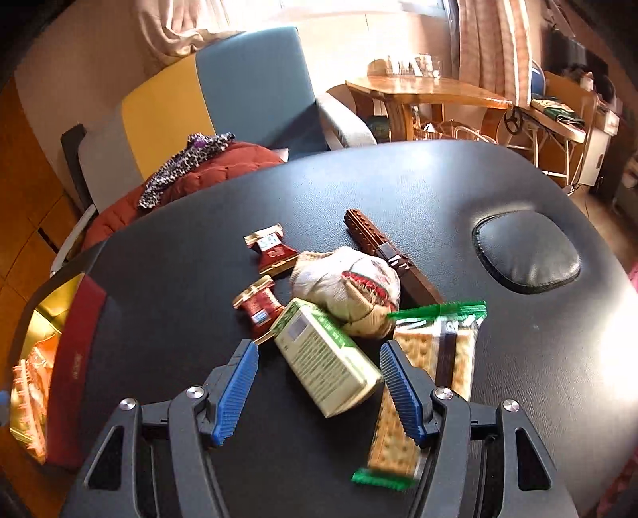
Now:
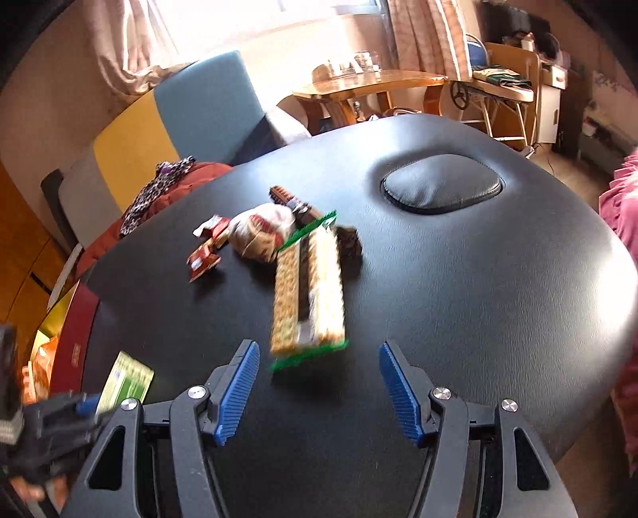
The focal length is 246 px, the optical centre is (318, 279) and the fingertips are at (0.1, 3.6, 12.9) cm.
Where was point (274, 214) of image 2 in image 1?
[379, 273]
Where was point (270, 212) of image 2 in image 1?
[372, 269]
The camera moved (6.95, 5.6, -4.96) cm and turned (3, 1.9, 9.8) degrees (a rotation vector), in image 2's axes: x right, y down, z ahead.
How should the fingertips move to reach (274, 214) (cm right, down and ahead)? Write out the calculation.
In image 1: (379, 273)
Lens distortion: small
With the camera's turn undone = (379, 273) rotated by (-3, -1.9, -9.8) degrees = (370, 276)
Parallax in x = 370 - 274 = 96 px
Pixels from centre = 370 - 318 = 52 px
Depth = (focal length * move right - pixels from centre * move ahead) / parallax = (246 * 6.95 - 52 * (-4.96)) / 96 = (1709.7 - (-257.92)) / 96 = 1967.62 / 96 = 20.5 cm
Right of the camera: about -3.8 cm
Down from the camera: about -5.6 cm
Offset = (right, down, depth) - fingertips = (-3.8, -5.6, 20.5) - (0.1, 3.6, 12.9) = (-3.9, -9.2, 7.6) cm
Between the fingers? no
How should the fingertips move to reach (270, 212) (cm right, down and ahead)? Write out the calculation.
In image 1: (372, 269)
Lens distortion: small
With the camera's turn undone = (372, 269) rotated by (-3, -1.9, -9.8) degrees = (362, 274)
Parallax in x = 362 - 270 = 92 px
Pixels from centre = 362 - 318 = 44 px
Depth = (focal length * move right - pixels from centre * move ahead) / parallax = (246 * 6.95 - 44 * (-4.96)) / 92 = (1709.7 - (-218.24)) / 92 = 1927.94 / 92 = 21.0 cm
Right of the camera: about -4.2 cm
Down from the camera: about -6.0 cm
Offset = (right, down, depth) - fingertips = (-4.2, -6.0, 21.0) - (0.1, 3.6, 12.9) = (-4.3, -9.6, 8.1) cm
Between the fingers? no
